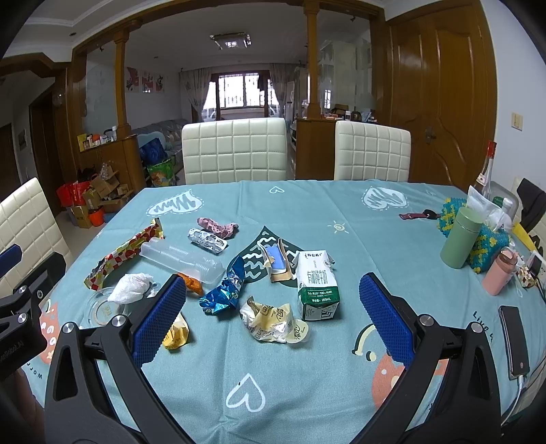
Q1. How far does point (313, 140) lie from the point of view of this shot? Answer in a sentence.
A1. Along the camera's viewing axis, point (313, 140) is 1914 mm out.

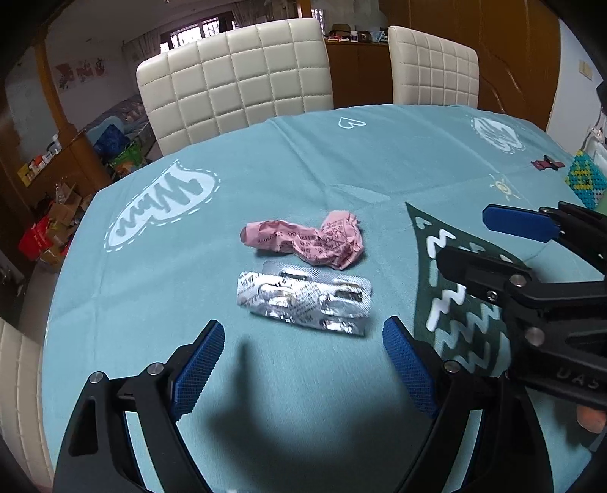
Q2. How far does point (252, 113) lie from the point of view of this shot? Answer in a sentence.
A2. Along the camera's viewing axis, point (252, 113) is 416 mm out.

